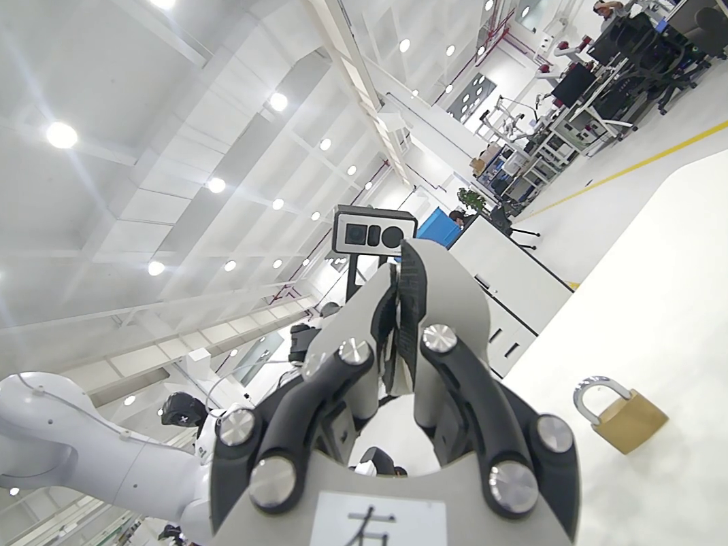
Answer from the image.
Could you tell me the width of the brass padlock at pixel (630, 421)?
Approximately 4.3 centimeters
